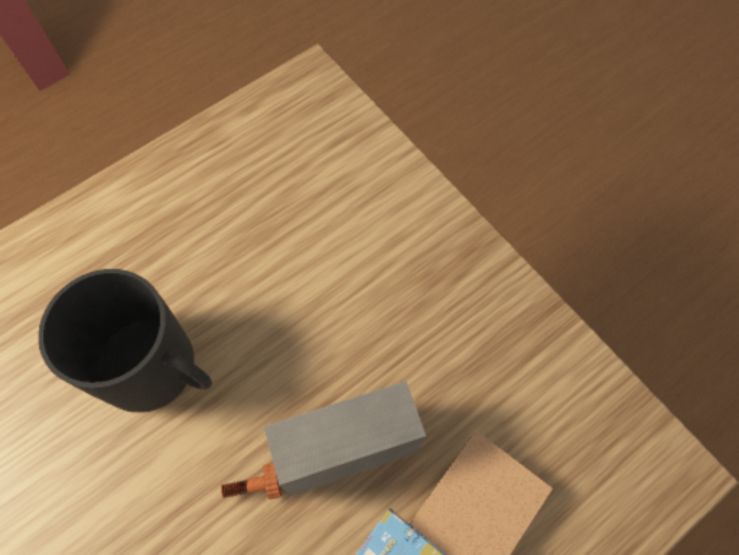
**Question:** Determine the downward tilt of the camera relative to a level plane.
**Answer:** 67°.

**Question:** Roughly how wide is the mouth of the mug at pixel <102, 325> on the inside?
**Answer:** 9.0 cm.

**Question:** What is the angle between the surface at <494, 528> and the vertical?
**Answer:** 90°.

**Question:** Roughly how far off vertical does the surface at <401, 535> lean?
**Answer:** 69°.

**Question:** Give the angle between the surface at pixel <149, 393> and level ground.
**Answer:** 88°.

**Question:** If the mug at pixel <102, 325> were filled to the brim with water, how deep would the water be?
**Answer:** 10.4 cm.

